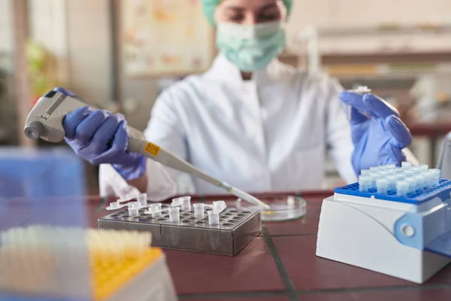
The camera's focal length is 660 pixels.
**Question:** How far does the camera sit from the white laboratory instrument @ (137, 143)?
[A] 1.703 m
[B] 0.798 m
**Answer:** [B]

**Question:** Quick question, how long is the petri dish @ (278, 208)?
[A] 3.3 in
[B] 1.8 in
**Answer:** [A]

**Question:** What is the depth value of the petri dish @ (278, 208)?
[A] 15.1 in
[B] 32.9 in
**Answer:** [B]

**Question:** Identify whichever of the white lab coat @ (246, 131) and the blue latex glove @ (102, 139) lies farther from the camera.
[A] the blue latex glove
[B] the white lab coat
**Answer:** [B]

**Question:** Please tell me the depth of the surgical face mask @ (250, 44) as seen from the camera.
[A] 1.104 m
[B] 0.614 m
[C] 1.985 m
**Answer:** [A]

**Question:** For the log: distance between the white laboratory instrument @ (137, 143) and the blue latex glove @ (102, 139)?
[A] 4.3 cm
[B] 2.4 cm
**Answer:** [A]

